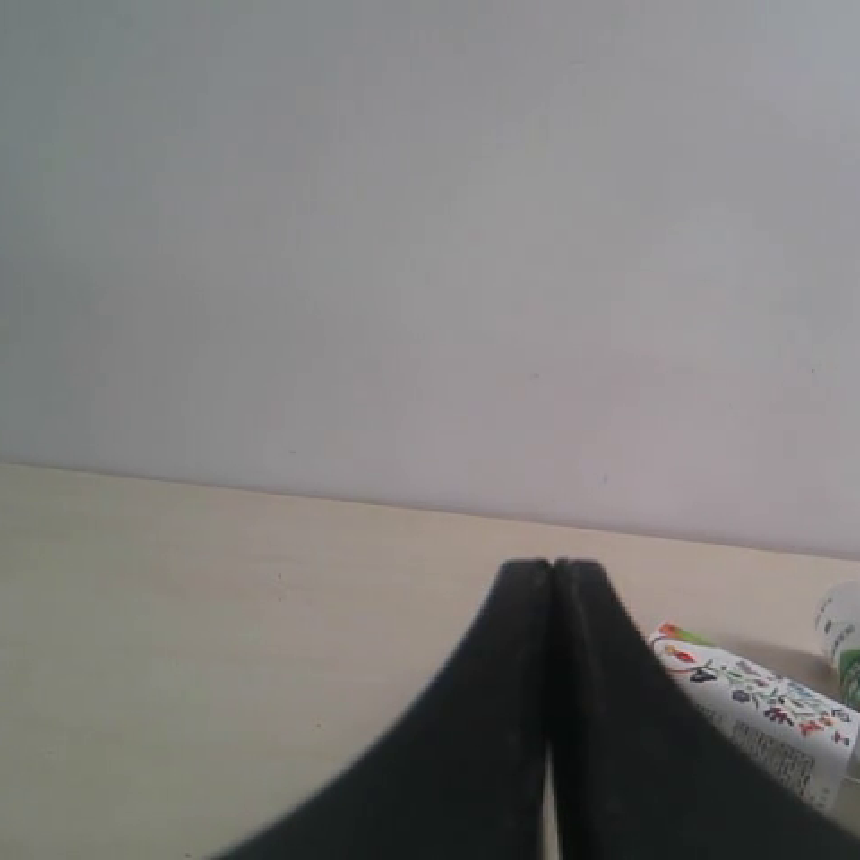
in gripper frame, up/down to the white printed-label bottle at 834,756?
23.6 centimetres down

Which direction, left or right, aligns the end effector with the white printed-label bottle at 834,756?
right

How far ahead of the fingertips is the white printed-label bottle at 834,756, measured along the gripper's pointing direction?
23.0 centimetres

